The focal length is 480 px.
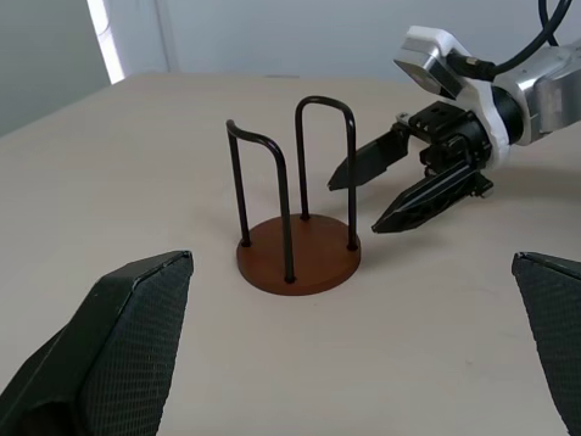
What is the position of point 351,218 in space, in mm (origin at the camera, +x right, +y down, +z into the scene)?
(47, 1, 370)

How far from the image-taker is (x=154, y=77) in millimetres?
918

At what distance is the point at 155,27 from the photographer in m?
1.021

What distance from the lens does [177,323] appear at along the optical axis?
3.74 inches

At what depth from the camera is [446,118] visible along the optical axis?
0.348 m

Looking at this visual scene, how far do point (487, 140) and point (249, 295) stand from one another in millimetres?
207

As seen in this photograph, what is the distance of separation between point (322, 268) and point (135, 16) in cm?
87.1

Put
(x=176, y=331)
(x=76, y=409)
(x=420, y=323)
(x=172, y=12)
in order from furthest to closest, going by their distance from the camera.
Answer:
(x=172, y=12)
(x=420, y=323)
(x=176, y=331)
(x=76, y=409)

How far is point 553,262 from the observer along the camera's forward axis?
3.50 inches

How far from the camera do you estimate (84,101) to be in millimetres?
842

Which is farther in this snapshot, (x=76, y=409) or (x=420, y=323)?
(x=420, y=323)

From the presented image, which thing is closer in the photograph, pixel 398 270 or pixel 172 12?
pixel 398 270

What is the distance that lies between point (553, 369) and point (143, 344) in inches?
2.90

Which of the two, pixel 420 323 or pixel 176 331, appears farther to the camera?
pixel 420 323

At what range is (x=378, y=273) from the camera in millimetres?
365

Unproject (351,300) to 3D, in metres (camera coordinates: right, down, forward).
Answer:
(0.044, 0.059, 0.344)

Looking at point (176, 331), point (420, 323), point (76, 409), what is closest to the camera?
point (76, 409)

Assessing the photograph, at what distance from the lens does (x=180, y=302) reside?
97mm

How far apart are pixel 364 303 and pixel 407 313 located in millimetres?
31

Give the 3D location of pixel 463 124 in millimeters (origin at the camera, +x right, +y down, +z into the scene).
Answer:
(124, -67, 342)

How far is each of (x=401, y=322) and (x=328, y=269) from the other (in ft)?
0.231

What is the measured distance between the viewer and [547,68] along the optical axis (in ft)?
1.156

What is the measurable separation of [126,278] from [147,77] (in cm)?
92.0
